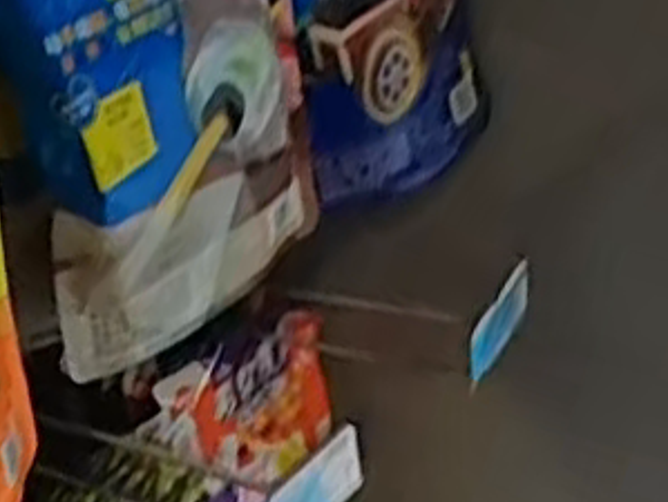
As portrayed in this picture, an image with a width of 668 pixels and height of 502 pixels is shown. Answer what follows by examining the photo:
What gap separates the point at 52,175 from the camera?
2.107ft

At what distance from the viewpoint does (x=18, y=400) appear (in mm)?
612

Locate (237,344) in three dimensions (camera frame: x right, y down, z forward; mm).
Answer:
(-77, 75, 1073)

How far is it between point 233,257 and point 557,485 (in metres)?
0.545

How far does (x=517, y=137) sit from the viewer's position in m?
1.048

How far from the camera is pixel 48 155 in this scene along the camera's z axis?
25.05 inches

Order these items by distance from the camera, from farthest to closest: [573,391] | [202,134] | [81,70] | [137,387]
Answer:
[573,391]
[137,387]
[202,134]
[81,70]

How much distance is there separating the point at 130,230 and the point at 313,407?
51.2cm

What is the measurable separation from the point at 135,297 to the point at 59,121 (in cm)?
11.6

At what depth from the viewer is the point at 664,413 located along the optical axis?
3.607ft

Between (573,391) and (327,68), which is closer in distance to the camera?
(327,68)

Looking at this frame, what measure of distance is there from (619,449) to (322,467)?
472 millimetres

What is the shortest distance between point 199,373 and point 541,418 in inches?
12.17

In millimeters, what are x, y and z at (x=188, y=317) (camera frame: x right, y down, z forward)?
(-80, 37, 734)

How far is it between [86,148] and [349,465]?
0.810ft

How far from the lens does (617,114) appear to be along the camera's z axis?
995mm

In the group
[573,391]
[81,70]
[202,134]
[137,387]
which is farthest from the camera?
[573,391]

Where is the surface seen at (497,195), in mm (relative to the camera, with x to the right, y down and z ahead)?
(130, -45, 1116)

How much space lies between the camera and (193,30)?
0.674m

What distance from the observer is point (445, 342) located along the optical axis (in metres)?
0.985

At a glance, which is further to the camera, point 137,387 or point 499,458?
point 499,458

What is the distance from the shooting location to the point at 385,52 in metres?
0.843

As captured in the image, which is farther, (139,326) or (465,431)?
(465,431)
